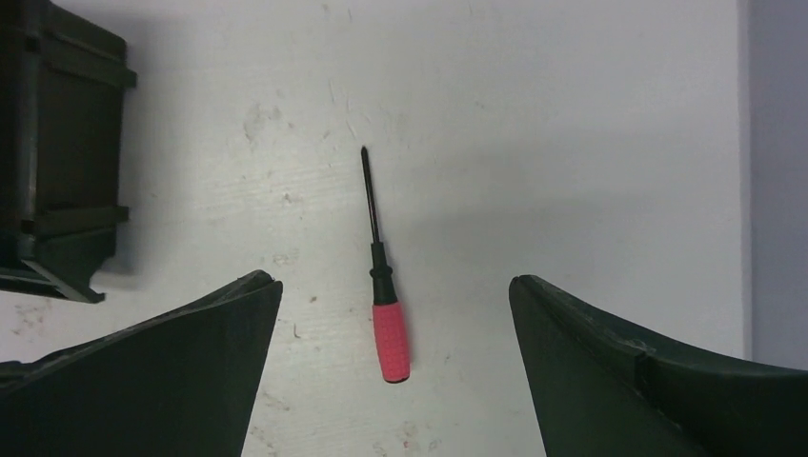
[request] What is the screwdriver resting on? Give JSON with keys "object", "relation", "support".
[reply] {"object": "screwdriver", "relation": "on", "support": "scuffed whitish surface"}
[request] Left or right: where is the screwdriver at x=380, y=271 relative to the jaws?
[reply] Left.
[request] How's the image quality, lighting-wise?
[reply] Fairly dim, slightly soft
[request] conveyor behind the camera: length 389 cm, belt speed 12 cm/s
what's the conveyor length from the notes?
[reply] The conveyor is 389 cm long.
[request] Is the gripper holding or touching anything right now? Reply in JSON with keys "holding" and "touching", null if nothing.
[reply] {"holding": null, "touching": null}
[request] Along the approach direction, how far must the gripper still advance to reach the screwdriver at x=380, y=271 (cm)?
[reply] 7.7cm.
